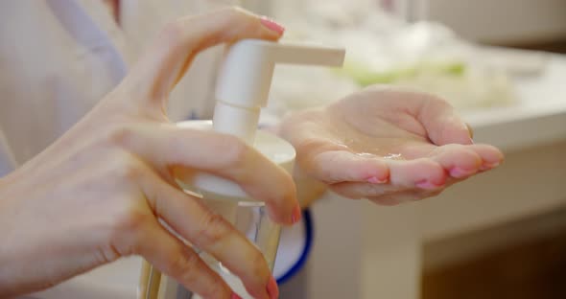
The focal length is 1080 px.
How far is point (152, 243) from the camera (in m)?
0.43
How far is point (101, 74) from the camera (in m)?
0.68
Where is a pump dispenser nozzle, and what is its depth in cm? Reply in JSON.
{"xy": [258, 80], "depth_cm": 46.3}
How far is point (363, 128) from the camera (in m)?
0.56
